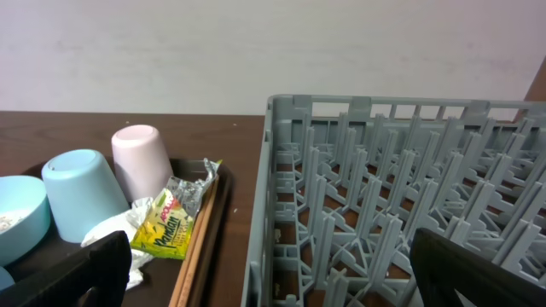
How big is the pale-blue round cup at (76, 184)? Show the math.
Real size ≈ 8.4 cm
Opposite edges: (61, 154), (96, 225)
Size in the image = √((96 - 61)² + (225 - 154)²) = 79 px
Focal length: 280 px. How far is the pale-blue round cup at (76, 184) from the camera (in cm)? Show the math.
Distance = focal length × real size / size in the image = 280 × 8.4 / 79 = 29.8 cm
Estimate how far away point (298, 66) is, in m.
0.561
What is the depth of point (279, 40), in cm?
53.8
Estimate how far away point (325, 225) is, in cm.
22.6
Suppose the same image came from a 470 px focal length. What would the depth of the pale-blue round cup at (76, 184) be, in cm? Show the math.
Distance = focal length × real size / size in the image = 470 × 8.4 / 79 = 50.0 cm
